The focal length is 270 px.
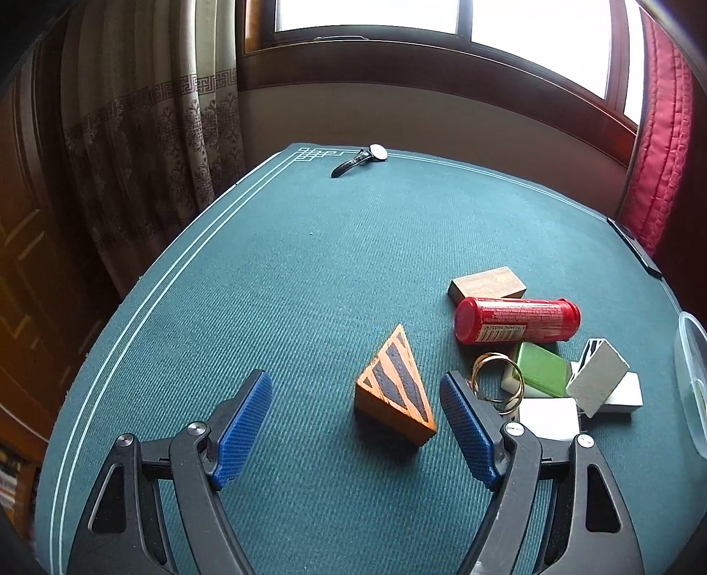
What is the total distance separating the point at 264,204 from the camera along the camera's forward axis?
28.0cm

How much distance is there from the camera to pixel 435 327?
17.2 cm

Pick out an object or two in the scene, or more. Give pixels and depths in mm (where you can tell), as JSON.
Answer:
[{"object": "striped white block", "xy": [596, 380]}, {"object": "red can", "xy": [517, 320], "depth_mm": 137}, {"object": "wristwatch", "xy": [360, 159], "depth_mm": 343}, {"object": "white charger", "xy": [548, 418], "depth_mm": 105}, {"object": "brown block", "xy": [485, 285], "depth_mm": 179}, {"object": "green block", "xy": [541, 369], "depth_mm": 127}]

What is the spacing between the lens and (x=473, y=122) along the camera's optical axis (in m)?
0.474

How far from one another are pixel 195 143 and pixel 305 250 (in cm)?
53.5

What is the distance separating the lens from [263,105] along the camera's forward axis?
0.536m

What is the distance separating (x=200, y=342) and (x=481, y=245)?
249mm

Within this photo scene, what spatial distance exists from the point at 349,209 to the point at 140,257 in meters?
0.815

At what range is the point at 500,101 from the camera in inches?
16.47

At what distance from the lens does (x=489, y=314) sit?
137mm

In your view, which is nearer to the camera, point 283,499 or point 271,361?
point 283,499

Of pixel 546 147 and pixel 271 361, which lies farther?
pixel 546 147

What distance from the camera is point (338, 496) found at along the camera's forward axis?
104 millimetres

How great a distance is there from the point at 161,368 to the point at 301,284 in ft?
0.385

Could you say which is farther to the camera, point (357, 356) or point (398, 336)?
point (357, 356)

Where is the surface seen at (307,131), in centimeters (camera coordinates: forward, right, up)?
(57.5, -11.5, 41.6)

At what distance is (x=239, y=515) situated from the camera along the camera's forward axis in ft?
0.301

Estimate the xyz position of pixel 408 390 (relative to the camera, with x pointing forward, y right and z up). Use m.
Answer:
(0.112, 0.023, -0.039)
